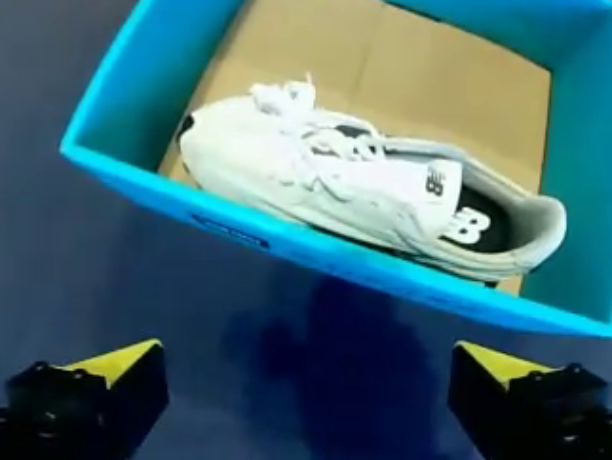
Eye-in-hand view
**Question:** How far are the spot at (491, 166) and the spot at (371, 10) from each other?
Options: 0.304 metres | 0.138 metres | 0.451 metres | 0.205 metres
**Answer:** 0.205 metres

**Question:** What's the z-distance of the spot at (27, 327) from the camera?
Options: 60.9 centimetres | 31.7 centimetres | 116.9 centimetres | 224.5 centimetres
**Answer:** 31.7 centimetres

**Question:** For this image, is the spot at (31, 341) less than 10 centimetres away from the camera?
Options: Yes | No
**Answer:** No

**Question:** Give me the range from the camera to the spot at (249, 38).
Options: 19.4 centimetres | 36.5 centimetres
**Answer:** 36.5 centimetres

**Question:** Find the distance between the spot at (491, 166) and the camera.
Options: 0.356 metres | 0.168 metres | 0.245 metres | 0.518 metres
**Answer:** 0.356 metres

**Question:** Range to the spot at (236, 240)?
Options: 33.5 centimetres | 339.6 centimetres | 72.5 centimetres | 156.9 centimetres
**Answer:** 33.5 centimetres

